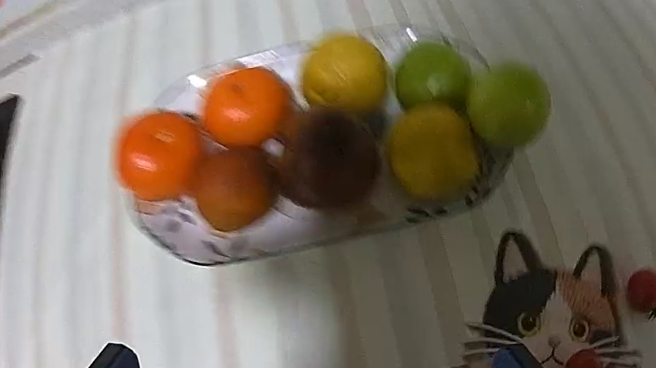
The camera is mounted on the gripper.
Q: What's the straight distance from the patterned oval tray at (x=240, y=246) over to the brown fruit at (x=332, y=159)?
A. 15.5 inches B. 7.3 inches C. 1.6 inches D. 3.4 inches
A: D
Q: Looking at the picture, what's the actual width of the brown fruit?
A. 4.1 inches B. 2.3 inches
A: B
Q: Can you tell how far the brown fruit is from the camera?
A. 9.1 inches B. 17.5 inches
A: A
